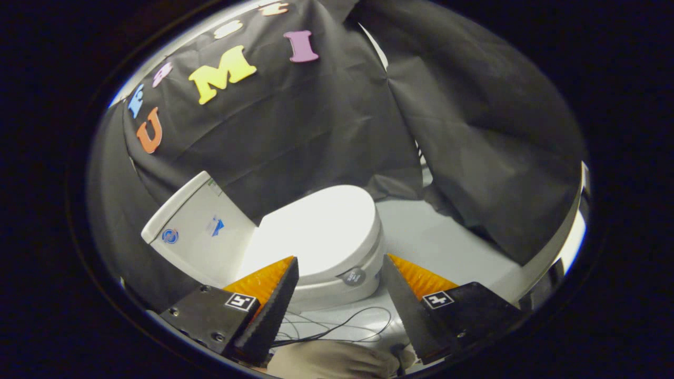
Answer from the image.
Let me check the distance from pixel (311, 192) to pixel (223, 208). Give it in centimetres. Format: JSON Answer: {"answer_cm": 73.0}
Distance from camera to pixel (337, 147): does it exceed 56 centimetres? Format: JSON Answer: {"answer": true}
In terms of depth, which comes first from the camera: pixel (271, 109) or pixel (421, 124)? Format: JSON Answer: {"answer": "pixel (421, 124)"}
In this picture, how far from the camera is pixel (295, 149) (centimetres)? Format: JSON Answer: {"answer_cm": 101.8}
How far off is pixel (311, 192) from whoever took this picture (centimetres)? Format: JSON Answer: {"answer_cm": 121.7}
